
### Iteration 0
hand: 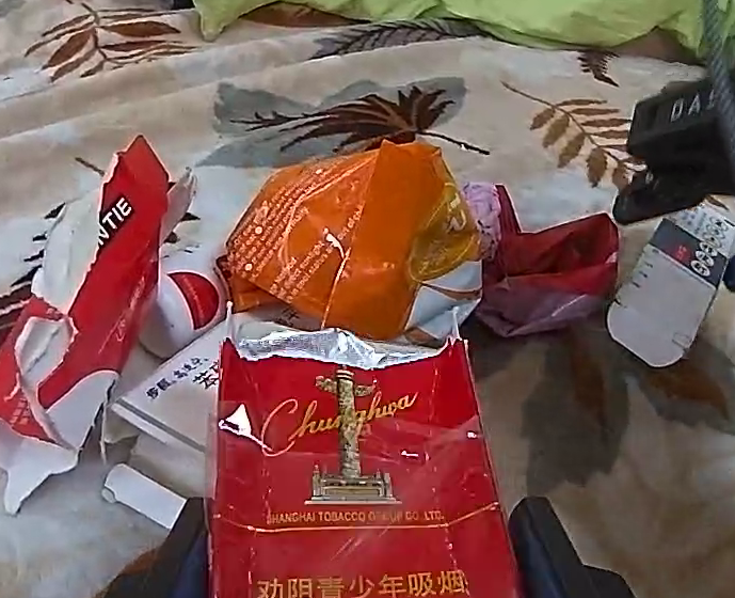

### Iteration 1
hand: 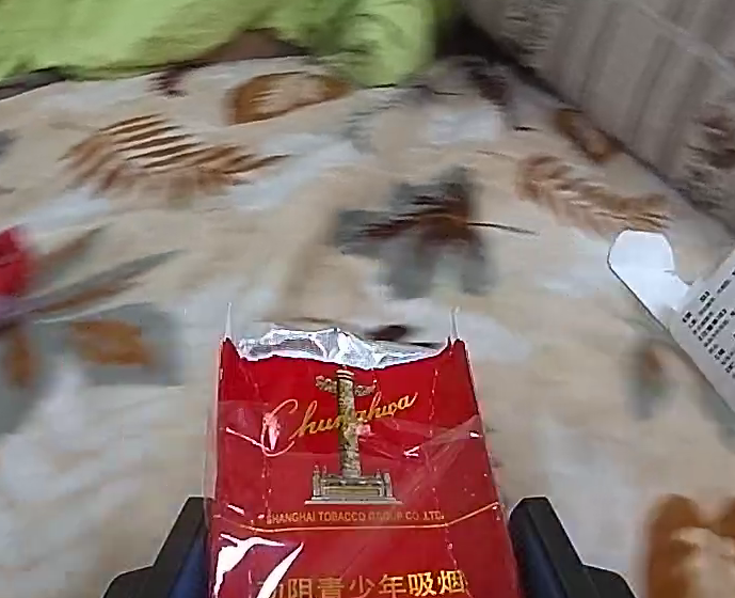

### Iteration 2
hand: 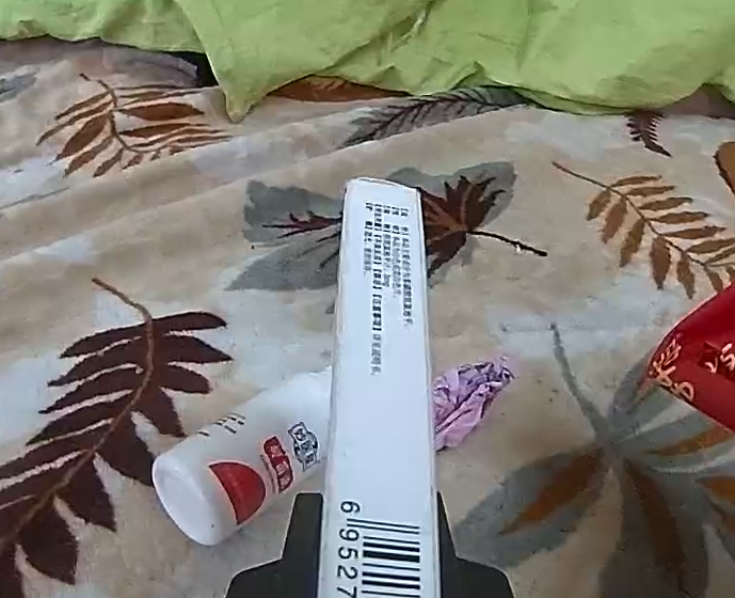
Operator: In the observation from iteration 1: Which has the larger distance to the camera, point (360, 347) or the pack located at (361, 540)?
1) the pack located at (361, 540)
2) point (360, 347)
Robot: 2
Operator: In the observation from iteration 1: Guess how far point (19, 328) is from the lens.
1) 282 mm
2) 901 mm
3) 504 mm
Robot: 1
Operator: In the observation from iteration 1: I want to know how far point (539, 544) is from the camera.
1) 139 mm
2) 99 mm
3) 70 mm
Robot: 2
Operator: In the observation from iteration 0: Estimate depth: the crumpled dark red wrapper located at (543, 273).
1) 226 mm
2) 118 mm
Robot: 1
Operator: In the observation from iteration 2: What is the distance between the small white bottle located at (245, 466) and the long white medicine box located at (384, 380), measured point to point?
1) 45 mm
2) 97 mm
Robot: 2
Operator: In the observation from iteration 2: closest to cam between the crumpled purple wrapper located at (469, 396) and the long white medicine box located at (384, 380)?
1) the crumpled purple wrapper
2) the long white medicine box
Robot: 2
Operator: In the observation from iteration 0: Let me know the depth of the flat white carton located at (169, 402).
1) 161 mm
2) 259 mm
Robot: 1
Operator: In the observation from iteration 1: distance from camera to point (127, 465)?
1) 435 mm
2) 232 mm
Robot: 2
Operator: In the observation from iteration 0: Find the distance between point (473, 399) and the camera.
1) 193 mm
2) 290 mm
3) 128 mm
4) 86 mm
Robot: 3
